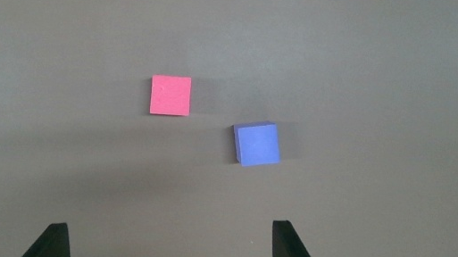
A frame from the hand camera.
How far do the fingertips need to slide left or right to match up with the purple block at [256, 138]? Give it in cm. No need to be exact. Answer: 11 cm right
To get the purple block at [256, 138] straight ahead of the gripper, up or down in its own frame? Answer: down
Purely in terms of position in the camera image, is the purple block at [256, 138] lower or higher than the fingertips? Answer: higher
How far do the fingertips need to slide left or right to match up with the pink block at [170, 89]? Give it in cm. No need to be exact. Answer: 2 cm left
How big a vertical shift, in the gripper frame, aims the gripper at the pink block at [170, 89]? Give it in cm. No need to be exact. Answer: 4 cm up
